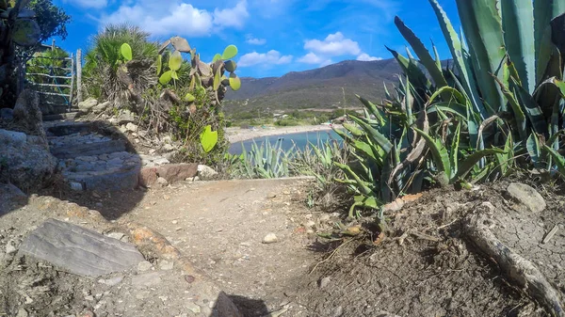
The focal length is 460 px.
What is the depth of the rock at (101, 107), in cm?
905.5
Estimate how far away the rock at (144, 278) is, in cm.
241.2
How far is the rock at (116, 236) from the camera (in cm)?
277.1
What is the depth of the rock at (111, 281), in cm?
234.8
